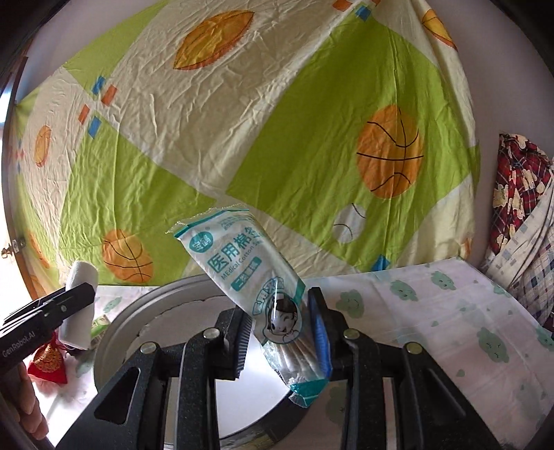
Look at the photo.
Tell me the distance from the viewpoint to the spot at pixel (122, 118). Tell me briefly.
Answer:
Estimated at 26.4 centimeters.
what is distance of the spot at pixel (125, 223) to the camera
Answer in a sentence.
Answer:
It's about 33.5 centimeters away.
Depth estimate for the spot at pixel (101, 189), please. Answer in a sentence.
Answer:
It's about 30.8 centimeters away.
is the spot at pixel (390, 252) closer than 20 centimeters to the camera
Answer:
No.
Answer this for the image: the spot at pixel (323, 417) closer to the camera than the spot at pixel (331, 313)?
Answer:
No.
